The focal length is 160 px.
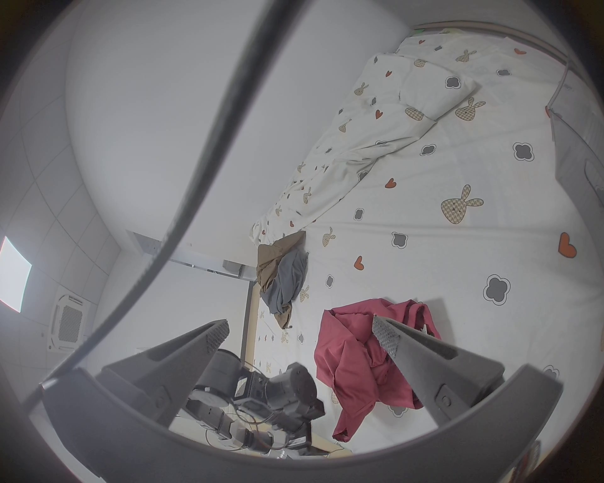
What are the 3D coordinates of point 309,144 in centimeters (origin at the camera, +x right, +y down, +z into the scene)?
(4.9, -63.7, 96.5)

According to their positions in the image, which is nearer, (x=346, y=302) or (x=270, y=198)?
(x=346, y=302)

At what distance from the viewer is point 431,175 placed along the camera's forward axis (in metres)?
0.305

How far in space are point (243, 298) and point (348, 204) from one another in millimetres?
3379

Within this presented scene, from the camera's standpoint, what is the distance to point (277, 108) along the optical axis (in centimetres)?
78.7

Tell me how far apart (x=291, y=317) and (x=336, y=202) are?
0.562 m

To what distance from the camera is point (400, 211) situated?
14.77 inches

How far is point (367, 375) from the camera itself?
24.5cm

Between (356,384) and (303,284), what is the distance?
49.6cm

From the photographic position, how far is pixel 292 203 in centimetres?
95.2

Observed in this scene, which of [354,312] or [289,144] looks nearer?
[354,312]

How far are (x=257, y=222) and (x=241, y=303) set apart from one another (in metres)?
2.463

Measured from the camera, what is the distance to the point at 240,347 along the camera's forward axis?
9.126 feet

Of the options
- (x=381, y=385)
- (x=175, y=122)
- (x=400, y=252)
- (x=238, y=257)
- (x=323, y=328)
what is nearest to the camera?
(x=381, y=385)

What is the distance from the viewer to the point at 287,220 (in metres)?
1.084

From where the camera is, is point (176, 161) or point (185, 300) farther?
point (185, 300)

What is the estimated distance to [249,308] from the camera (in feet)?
10.713

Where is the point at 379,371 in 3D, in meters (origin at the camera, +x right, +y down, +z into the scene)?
(0.145, 0.242, 0.238)

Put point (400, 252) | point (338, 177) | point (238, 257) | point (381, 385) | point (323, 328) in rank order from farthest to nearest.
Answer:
point (238, 257) → point (338, 177) → point (323, 328) → point (400, 252) → point (381, 385)

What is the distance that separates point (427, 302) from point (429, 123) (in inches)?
17.33

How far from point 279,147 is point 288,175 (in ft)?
0.748

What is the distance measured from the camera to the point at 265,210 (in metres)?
1.473

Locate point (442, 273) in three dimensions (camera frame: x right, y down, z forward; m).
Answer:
(0.266, 0.059, 0.247)
